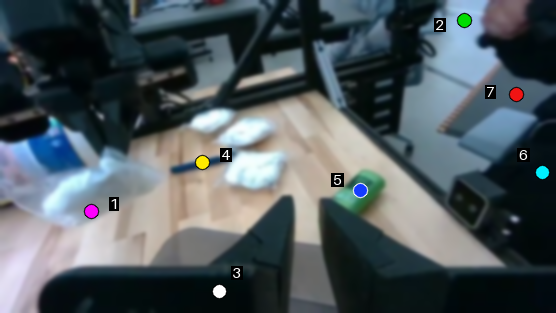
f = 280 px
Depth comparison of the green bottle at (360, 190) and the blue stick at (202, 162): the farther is the blue stick.
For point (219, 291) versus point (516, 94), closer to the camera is point (219, 291).
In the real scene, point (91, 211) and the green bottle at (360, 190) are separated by 27.7 cm, point to point.
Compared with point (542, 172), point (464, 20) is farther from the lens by 291.1 cm.
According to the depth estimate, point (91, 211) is 23.6 cm from the camera.
